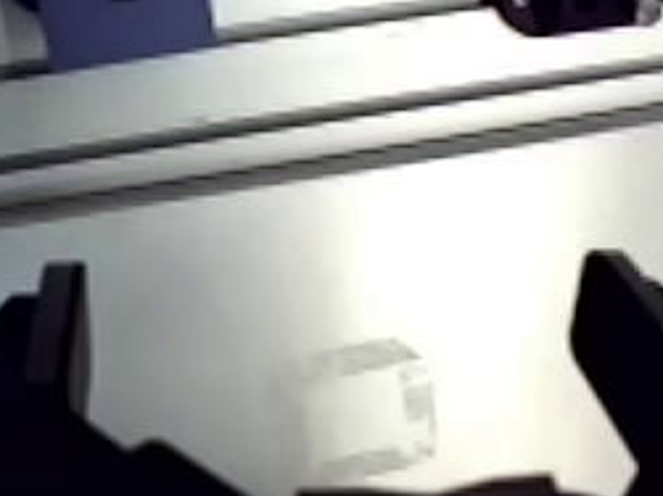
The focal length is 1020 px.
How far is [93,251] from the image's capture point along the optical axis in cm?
53.1

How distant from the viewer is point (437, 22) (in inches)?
20.67

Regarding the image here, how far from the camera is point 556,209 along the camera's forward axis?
57.4cm

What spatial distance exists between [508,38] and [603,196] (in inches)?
4.39

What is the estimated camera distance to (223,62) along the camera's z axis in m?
0.513

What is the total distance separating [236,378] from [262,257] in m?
0.078

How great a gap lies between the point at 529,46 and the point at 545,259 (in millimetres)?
126

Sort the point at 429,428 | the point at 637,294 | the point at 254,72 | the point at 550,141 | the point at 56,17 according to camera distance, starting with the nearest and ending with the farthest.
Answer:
the point at 637,294, the point at 56,17, the point at 254,72, the point at 550,141, the point at 429,428

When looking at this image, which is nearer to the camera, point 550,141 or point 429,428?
point 550,141

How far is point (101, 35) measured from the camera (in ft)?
1.395

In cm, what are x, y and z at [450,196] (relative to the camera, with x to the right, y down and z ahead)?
(6.6, -2.8, 55.9)

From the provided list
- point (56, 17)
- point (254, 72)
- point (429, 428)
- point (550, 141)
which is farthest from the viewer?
point (429, 428)

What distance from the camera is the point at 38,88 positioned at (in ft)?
1.638

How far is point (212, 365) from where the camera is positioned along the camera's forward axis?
57.5 cm

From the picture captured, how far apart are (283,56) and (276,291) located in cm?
13.1

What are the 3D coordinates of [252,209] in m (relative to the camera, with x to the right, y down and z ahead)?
(-0.042, -0.020, 0.539)

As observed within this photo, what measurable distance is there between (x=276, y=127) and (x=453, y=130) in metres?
0.098

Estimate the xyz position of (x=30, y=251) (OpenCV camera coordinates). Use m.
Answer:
(-0.160, 0.003, 0.525)

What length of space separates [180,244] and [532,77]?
21.4cm

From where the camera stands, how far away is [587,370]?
0.174 metres

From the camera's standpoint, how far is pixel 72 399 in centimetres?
13.3

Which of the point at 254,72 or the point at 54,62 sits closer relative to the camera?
the point at 54,62

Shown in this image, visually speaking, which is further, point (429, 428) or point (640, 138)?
point (429, 428)
